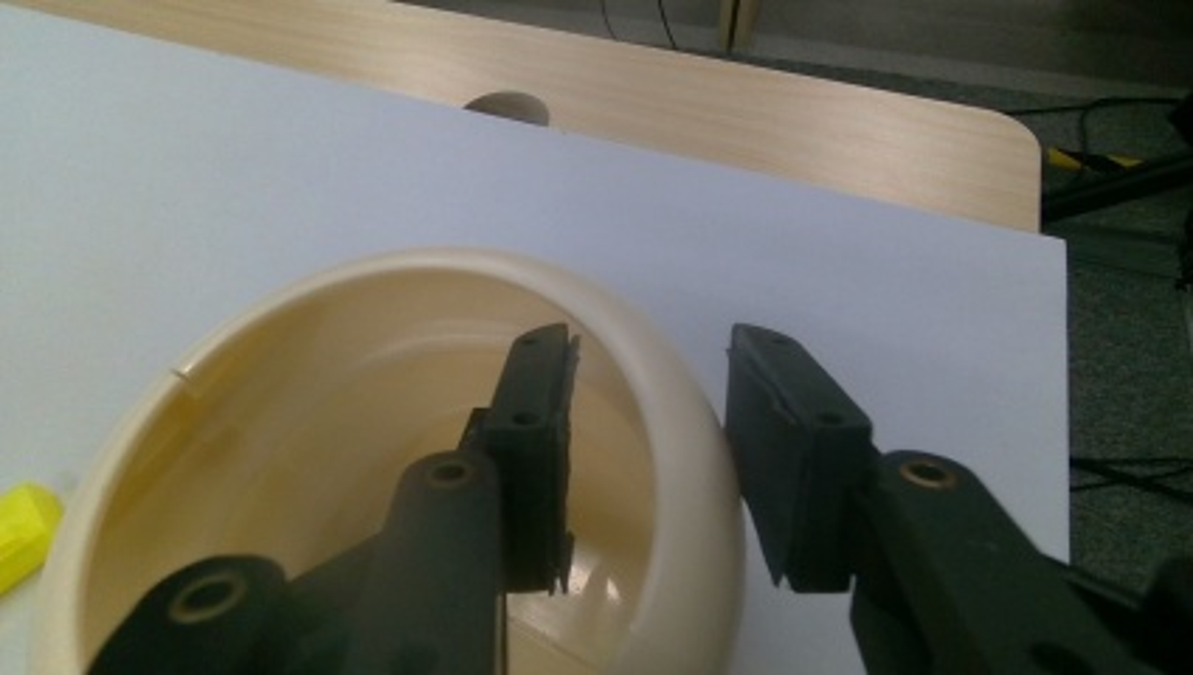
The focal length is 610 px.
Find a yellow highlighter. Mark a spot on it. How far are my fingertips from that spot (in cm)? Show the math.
Where the fingertips would meet: pixel (643, 372), depth ≈ 11.2 cm
Yellow highlighter: pixel (32, 510), depth ≈ 17.6 cm
Ahead = object depth - fingertip depth = 17.6 - 11.2 = 6.4 cm
Right of the fingertips ≈ -17.2 cm
Down from the fingertips ≈ 4.4 cm
Straight-line distance = √(ahead² + right² + down²) = √(6.4² + (-17.2)² + 4.4²) = 18.9 cm
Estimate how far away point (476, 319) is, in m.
0.11
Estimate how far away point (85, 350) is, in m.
0.22
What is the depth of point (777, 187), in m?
0.24
